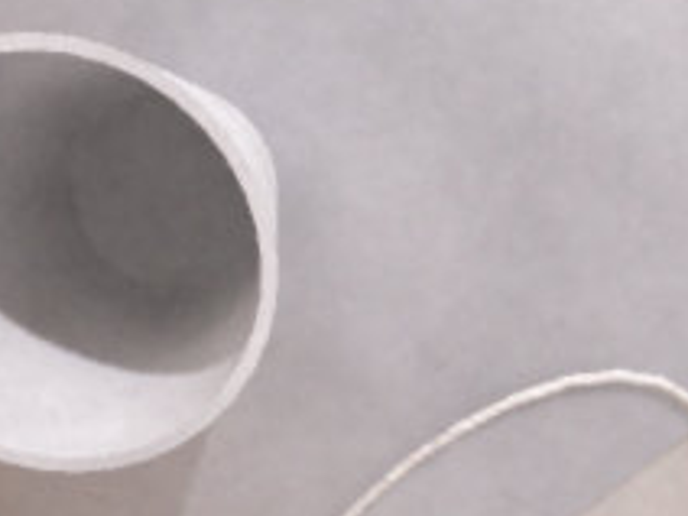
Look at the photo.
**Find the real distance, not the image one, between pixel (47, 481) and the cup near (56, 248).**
That's roughly 8.2cm.

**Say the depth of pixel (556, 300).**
The depth is 29.7cm.

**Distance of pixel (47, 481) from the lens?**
Pixel (47, 481) sits about 32.0cm away.

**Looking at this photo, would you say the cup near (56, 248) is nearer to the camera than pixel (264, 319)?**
No.

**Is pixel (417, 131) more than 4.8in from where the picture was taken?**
Yes.

